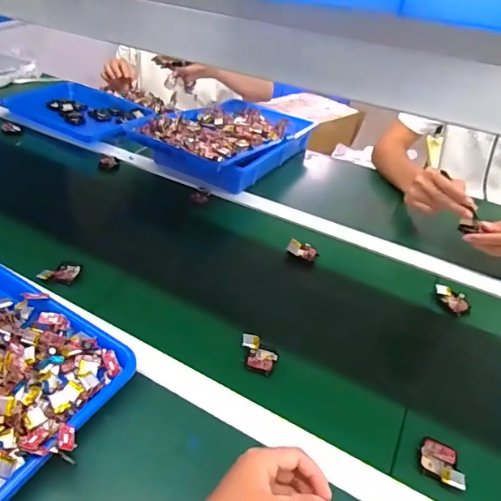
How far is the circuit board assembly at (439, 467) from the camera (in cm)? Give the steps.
Edge pixels: (418, 450), (466, 478)
Actual size ≈ 5.9 cm
Size in pixels = sqrt((466 - 418)^2 + (478 - 450)^2) = 56 px
Focal length ≈ 470 px
Distance = focal length * actual size / size in pixels = 470 * 5.9 / 56 = 49.5 cm
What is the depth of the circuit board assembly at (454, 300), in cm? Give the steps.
Edge pixels: (434, 292), (470, 310)
Actual size ≈ 6.1 cm
Size in pixels = sqrt((470 - 434)^2 + (310 - 292)^2) = 40 px
Distance = focal length * actual size / size in pixels = 470 * 6.1 / 40 = 71.7 cm
